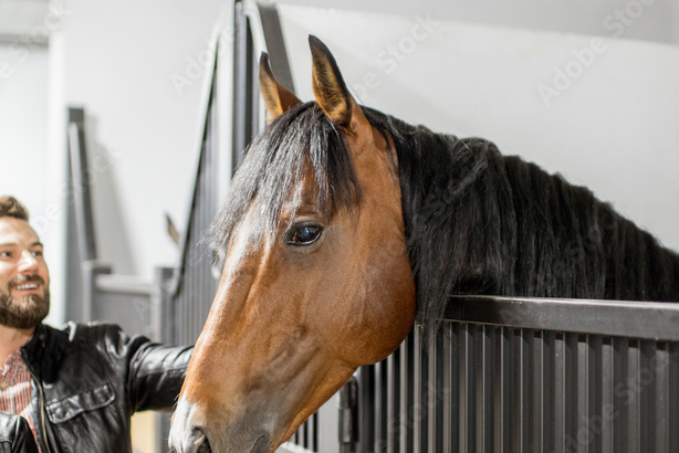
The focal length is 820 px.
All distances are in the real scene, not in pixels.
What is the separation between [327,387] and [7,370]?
837mm

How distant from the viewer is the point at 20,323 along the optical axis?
5.58 feet

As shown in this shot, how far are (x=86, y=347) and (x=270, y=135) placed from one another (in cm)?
79

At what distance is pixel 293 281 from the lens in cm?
118

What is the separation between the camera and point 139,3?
14.8 feet

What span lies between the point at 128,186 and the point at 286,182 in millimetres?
3469

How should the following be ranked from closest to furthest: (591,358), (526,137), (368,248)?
(591,358), (368,248), (526,137)

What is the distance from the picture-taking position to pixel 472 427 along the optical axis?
4.12 feet

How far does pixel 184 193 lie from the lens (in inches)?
181

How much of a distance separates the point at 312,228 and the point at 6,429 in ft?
2.22

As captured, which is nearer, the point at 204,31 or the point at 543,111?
the point at 543,111

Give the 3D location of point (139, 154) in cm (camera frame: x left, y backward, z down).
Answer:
(111, -453, -40)

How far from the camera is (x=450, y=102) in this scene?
8.19 feet

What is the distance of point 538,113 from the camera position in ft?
8.55

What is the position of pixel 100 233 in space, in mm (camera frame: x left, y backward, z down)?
(1338, -4533, 40)

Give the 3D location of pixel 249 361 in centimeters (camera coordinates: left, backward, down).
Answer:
(13, -114, 19)

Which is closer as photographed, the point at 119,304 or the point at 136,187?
the point at 119,304

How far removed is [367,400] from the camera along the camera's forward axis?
1555 millimetres

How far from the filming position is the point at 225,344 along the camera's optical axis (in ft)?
3.76

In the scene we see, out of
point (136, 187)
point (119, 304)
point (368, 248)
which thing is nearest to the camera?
point (368, 248)

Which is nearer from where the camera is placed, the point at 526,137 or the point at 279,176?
the point at 279,176

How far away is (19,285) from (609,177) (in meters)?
1.82

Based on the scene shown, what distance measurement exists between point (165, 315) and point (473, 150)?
1.57 metres
